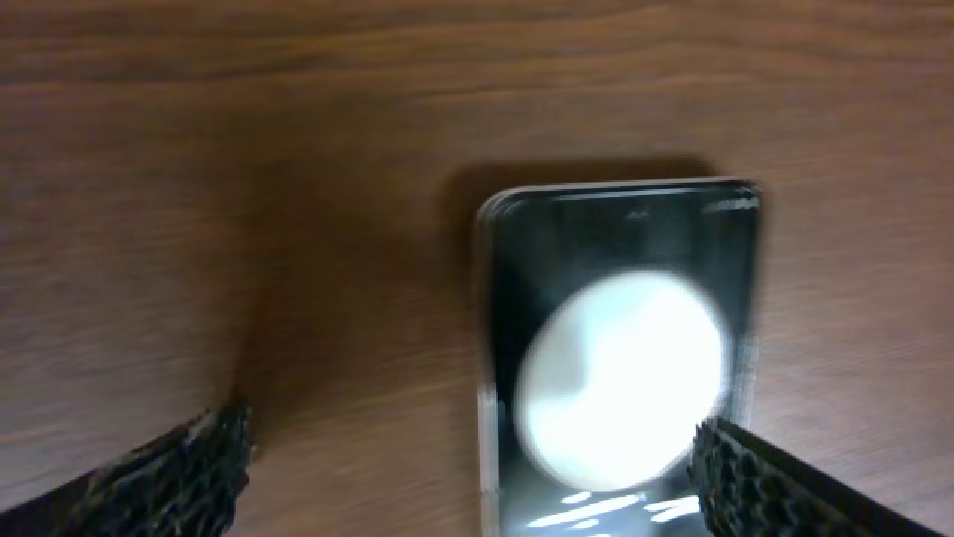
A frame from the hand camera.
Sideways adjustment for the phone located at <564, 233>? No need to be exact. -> Roughly 2 centimeters to the right.
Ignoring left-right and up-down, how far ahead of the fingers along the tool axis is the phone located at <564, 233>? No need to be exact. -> The phone located at <564, 233> is 2 centimeters ahead.
